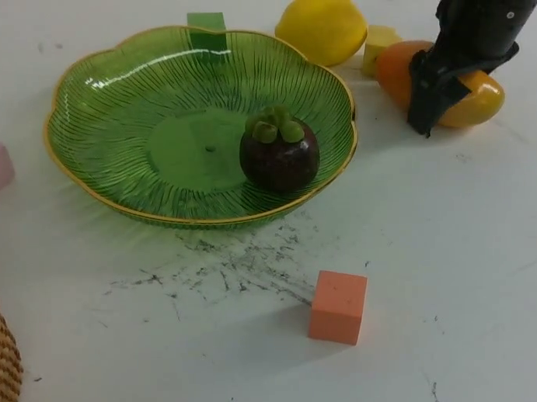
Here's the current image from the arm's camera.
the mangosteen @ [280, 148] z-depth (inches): 20.8
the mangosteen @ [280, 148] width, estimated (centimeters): 6.1
